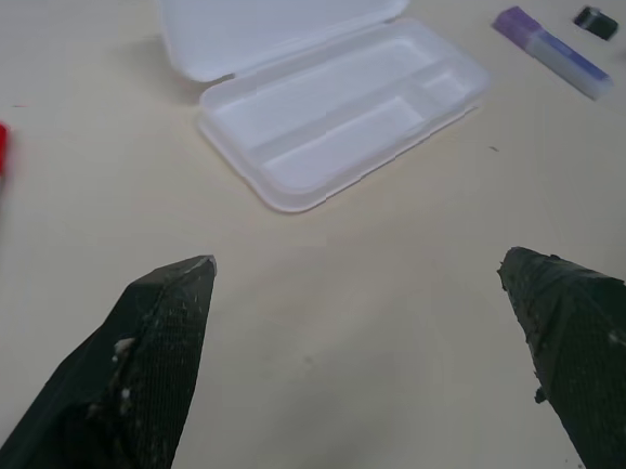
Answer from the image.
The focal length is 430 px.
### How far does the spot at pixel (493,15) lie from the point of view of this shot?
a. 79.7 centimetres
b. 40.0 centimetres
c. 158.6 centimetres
b.

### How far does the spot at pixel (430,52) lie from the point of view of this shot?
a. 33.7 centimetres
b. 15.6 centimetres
a.

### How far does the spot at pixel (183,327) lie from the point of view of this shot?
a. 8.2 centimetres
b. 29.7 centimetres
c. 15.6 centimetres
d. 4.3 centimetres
a.

